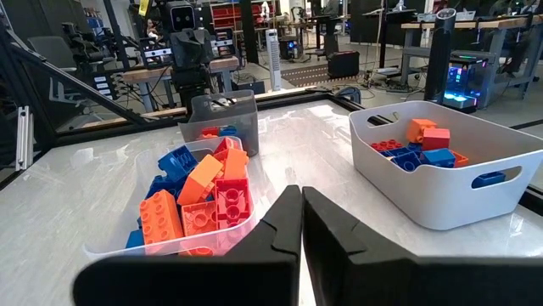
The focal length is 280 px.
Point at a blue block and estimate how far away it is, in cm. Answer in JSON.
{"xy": [438, 157], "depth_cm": 32.1}
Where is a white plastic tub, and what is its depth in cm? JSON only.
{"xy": [430, 191], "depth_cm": 27.9}
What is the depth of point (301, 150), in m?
0.49
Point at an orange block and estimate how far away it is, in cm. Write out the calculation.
Position in the image: (161, 222)
Opposite edges: (141, 220), (176, 212)
Span in pixels = √((176 - 141)² + (220 - 212)²) = 36 px
Physical span ≈ 3.4 cm
Depth = focal length × physical span / span in pixels = 280 × 3.4 / 36 = 26.4 cm
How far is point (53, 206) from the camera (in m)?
0.42
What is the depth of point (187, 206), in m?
0.26
